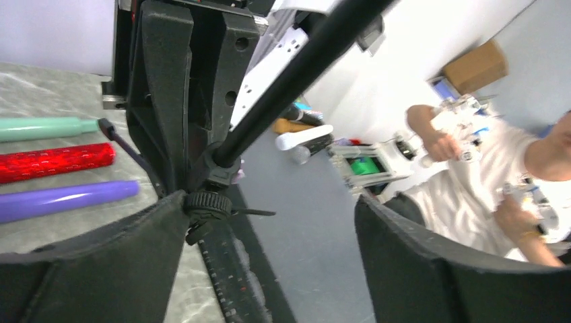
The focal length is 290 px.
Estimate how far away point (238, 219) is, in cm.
57.4
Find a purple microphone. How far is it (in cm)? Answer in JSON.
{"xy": [24, 205], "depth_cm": 36.3}
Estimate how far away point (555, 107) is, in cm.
190.7
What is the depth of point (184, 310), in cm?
42.5
